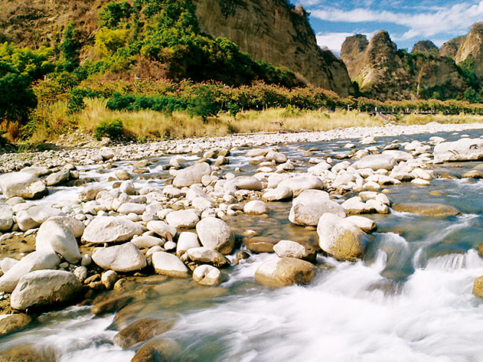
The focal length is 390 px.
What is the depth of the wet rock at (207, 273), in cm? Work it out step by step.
Endpoints: (192, 275), (222, 275)
Physical span ~ 33.3 cm
Span in the image = 222 - 192 = 30 px
Distance = focal length * physical span / span in the image = 390 * 33.3 / 30 = 432.9 cm
